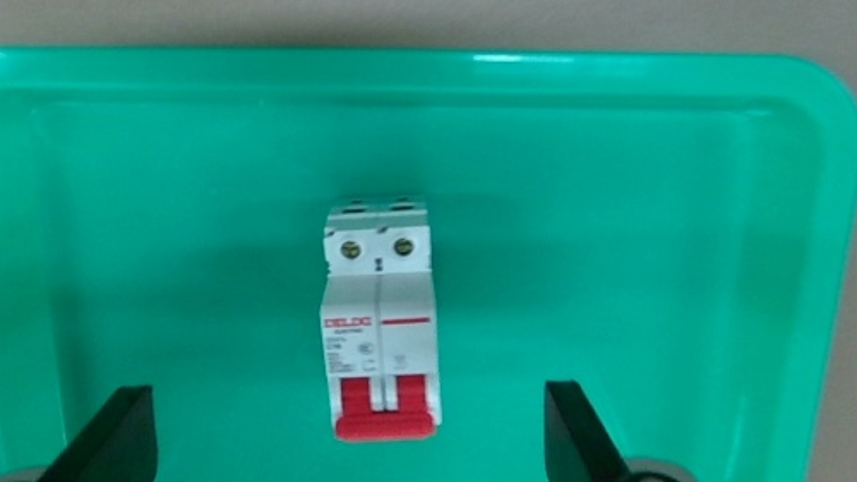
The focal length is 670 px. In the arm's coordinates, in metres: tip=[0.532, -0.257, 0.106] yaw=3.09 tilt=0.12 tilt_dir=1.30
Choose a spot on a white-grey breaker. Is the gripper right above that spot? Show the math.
White-grey breaker: pixel (384, 319)
Where the gripper would land: (362, 303)
Error right in the image ≈ 0.007 m
Error up in the image ≈ -0.006 m
Image right, in the arm's axes = (cos(yaw), sin(yaw)) = (cos(3.09), sin(3.09)) = (-0.999, 0.052)
Image up, in the arm's axes = (-sin(yaw), cos(yaw)) = (-0.052, -0.999)
Move = error right × image right + error up × image up = 0.007 × (-0.999, 0.052) + (-0.006) × (-0.052, -0.999) = (-0.007, 0.006) m
Goal = tip + move = (0.532, -0.257) + (-0.007, 0.006) = (0.525, -0.251) m
Distance to move = √((-0.007)² + 0.006²) = 0.009 m
Lined up (within 0.02 m)? 0.009 < 0.02, so yes
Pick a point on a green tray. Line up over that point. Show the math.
Green tray: pixel (612, 222)
Where the gripper would land: (362, 303)
Error right in the image ≈ 0.097 m
Error up in the image ≈ 0.007 m
Image right, in the arm's axes = (cos(yaw), sin(yaw)) = (cos(3.09), sin(3.09)) = (-0.999, 0.052)
Image up, in the arm's axes = (-sin(yaw), cos(yaw)) = (-0.052, -0.999)
Move = error right × image right + error up × image up = 0.097 × (-0.999, 0.052) + 0.007 × (-0.052, -0.999) = (-0.097, -0.002) m
Goal = tip + move = (0.532, -0.257) + (-0.097, -0.002) = (0.435, -0.259) m
Distance to move = √((-0.097)² + (-0.002)²) = 0.097 m
Lined up before moving (within 0.02 m)? 0.097 ≥ 0.02, so no
